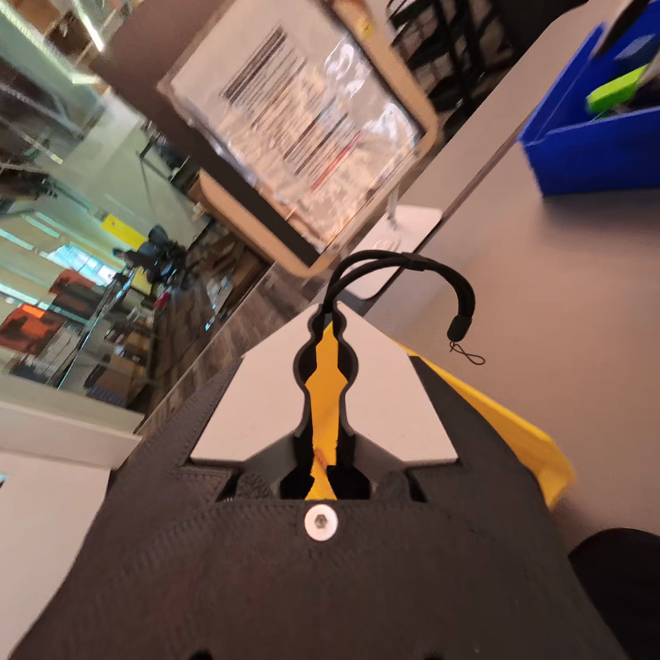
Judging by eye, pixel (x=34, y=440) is two hundred thirty-seven centimetres from the camera.
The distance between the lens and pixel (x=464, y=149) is fifty-nine centimetres.
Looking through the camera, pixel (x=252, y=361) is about nine centimetres away.
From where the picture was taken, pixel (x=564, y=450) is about twenty-six centimetres away.
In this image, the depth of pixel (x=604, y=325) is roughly twenty-nine centimetres.
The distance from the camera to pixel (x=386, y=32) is three hundred ninety-one centimetres.
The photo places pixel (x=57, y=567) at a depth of one hundred ninety-six centimetres.
